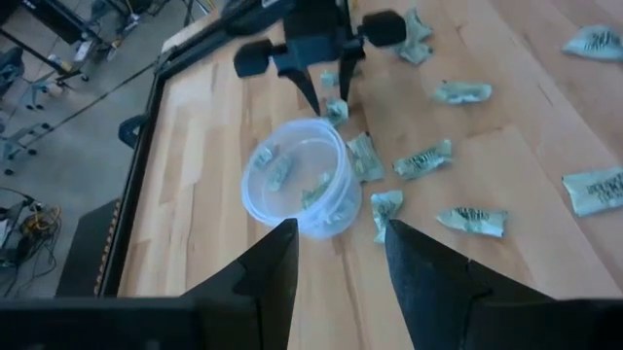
| the translucent cup @ column 300, row 177 camera depth | 15.1 inches |
| the point at column 296, row 79 depth from viewpoint | 14.1 inches |
| the point at column 186, row 36 depth (from camera) | 28.2 inches |
